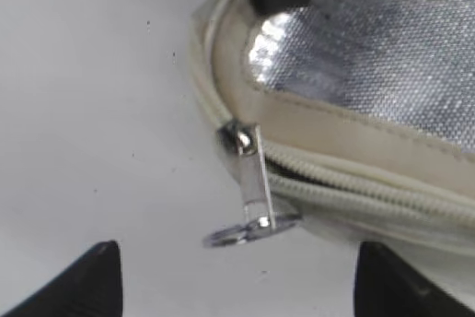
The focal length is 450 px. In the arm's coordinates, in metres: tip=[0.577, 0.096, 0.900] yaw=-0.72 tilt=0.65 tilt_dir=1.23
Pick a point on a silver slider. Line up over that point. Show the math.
Silver slider: at (239, 142)
Where the gripper would land: (298, 272)
Error right in the image ≈ 0.002 m
Error up in the image ≈ 0.038 m
Image right, in the arm's axes = (cos(yaw), sin(yaw)) = (cos(-0.72), sin(-0.72)) = (0.752, -0.659)
Image up, in the arm's axes = (-sin(yaw), cos(yaw)) = (0.659, 0.752)
Move = error right × image right + error up × image up = 0.002 × (0.752, -0.659) + 0.038 × (0.659, 0.752) = (0.027, 0.027) m
Target = tip + move = (0.577, 0.096) + (0.027, 0.027) = (0.604, 0.123) m
Distance to move = √(0.027² + 0.027²) = 0.038 m
Lined up before the move (within 0.02 m)? 0.038 ≥ 0.02, so no
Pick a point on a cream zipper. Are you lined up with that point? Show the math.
Cream zipper: at (373, 190)
Where the gripper would land: (298, 272)
Error right in the image ≈ 0.036 m
Error up in the image ≈ 0.024 m
Image right, in the arm's axes = (cos(yaw), sin(yaw)) = (cos(-0.72), sin(-0.72)) = (0.752, -0.659)
Image up, in the arm's axes = (-sin(yaw), cos(yaw)) = (0.659, 0.752)
Move = error right × image right + error up × image up = 0.036 × (0.752, -0.659) + 0.024 × (0.659, 0.752) = (0.043, -0.006) m
Target = tip + move = (0.577, 0.096) + (0.043, -0.006) = (0.620, 0.090) m
Distance to move = √(0.043² + (-0.006)²) = 0.043 m
Lined up (within 0.02 m)? 0.043 ≥ 0.02, so no
